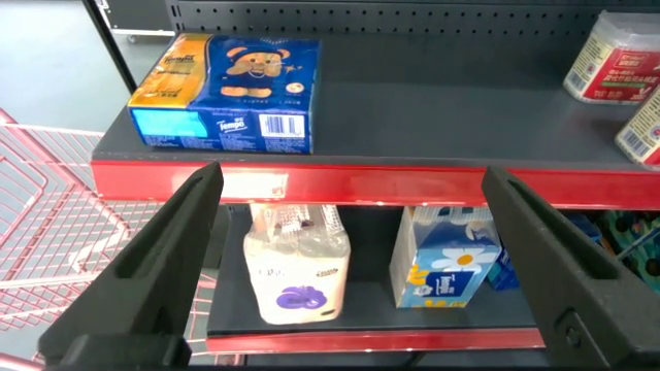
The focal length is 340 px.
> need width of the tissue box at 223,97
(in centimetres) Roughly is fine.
17 cm
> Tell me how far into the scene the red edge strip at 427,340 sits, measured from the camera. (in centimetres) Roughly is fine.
68 cm
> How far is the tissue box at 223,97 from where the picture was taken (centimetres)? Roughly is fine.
31 cm
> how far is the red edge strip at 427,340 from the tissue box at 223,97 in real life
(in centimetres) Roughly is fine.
62 cm
